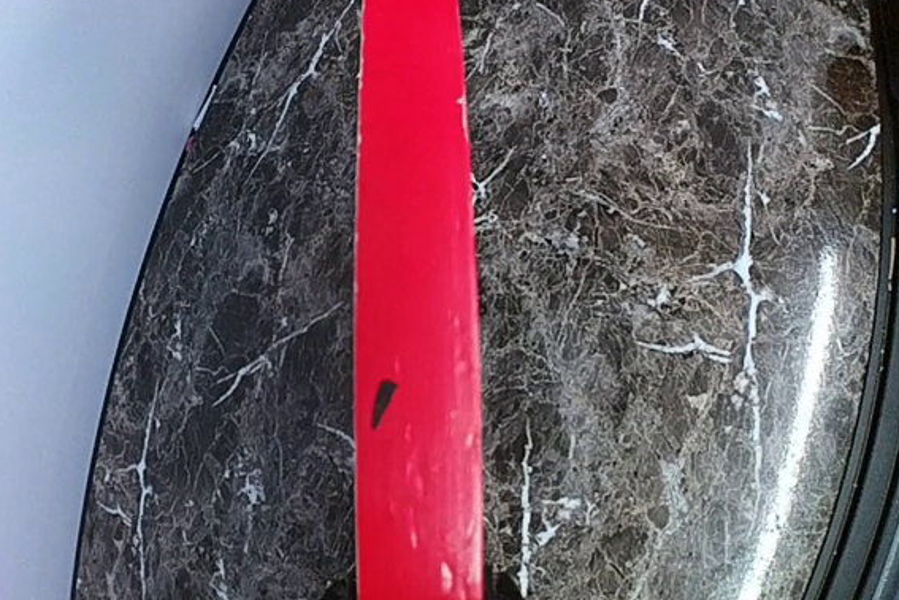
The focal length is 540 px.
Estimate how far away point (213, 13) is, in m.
0.60
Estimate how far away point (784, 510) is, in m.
0.30
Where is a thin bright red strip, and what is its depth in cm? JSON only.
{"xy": [416, 303], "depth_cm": 9.0}
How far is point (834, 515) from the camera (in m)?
0.28
